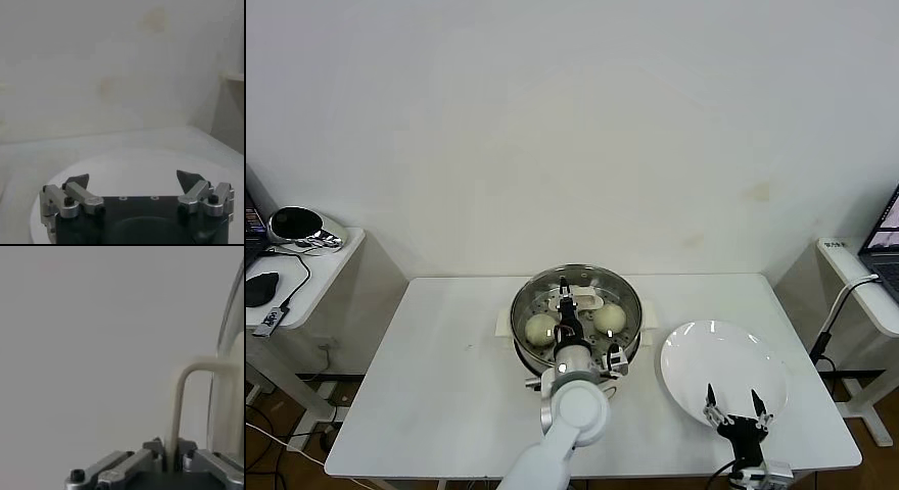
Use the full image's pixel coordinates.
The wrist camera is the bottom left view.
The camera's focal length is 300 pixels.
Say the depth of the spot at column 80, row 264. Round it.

Close to 45 centimetres.

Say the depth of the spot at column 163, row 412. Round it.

Close to 51 centimetres.

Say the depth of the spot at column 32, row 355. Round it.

Close to 49 centimetres.

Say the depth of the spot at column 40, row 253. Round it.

Close to 46 centimetres.

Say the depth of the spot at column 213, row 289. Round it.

Close to 45 centimetres.

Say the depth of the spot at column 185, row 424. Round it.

Close to 51 centimetres.

